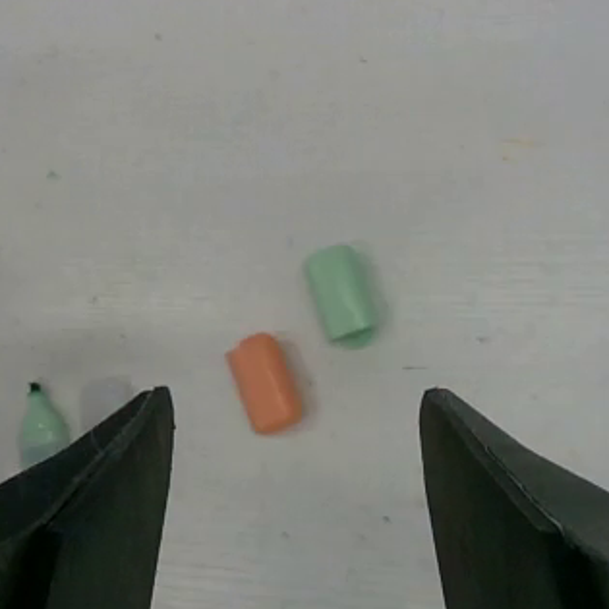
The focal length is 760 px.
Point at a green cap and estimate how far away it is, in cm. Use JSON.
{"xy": [339, 285], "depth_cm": 33.3}
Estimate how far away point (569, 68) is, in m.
0.342
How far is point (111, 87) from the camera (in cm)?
39.2
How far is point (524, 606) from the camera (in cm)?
8.5
